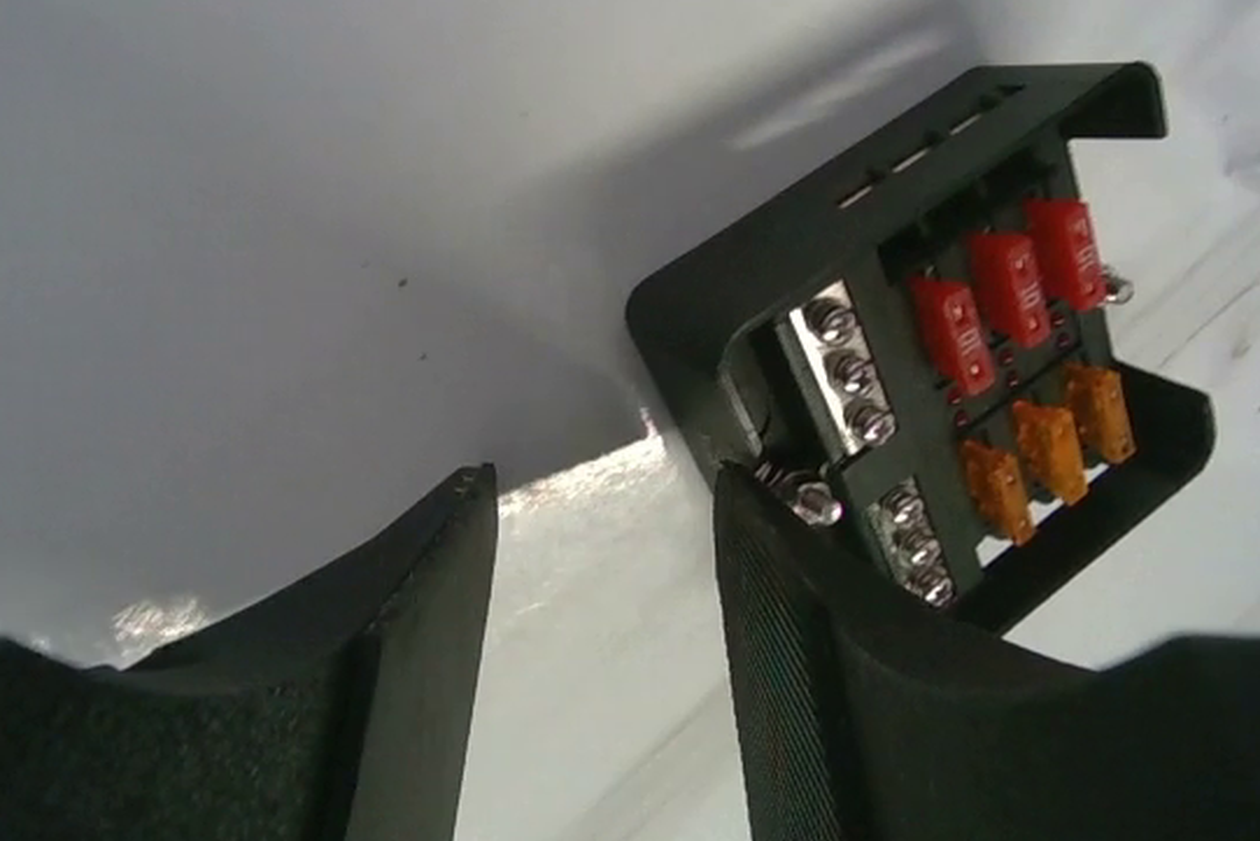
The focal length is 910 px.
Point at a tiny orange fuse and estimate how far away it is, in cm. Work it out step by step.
Pixel: (1046, 429)
Edges: (1040, 405), (1062, 501)
Span in the image = √((1062 - 1040)² + (501 - 405)²) = 98 px
Physical span ≈ 1.8 cm
Depth = focal length × physical span / span in the image = 910 × 1.8 / 98 = 16.7 cm
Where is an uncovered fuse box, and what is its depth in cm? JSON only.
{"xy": [886, 343], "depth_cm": 14.4}
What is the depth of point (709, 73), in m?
0.147
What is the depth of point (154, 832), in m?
0.048
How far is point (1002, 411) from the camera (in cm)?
15.8
